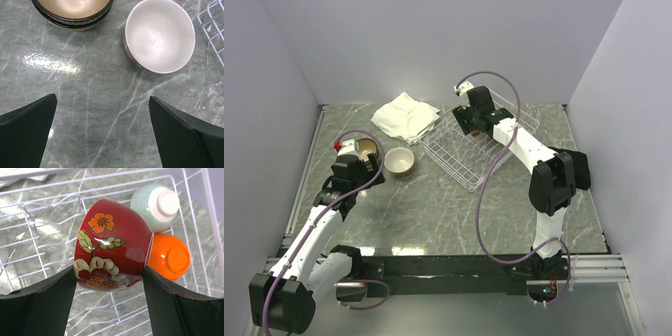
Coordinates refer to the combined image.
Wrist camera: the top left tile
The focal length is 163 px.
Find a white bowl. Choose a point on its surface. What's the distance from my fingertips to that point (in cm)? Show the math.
Where the fingertips would meet: pixel (102, 98), depth ≈ 14.9 cm
White bowl: pixel (159, 35), depth ≈ 28.8 cm
Ahead = object depth − fingertip depth = 28.8 − 14.9 = 13.9 cm
Right of the fingertips ≈ 9.6 cm
Down from the fingertips ≈ -9.7 cm
Total distance = √(ahead² + right² + down²) = √(13.9² + 9.6² + (-9.7)²) = 19.5 cm
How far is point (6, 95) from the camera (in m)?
0.245
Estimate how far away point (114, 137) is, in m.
0.279
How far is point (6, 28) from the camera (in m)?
0.250
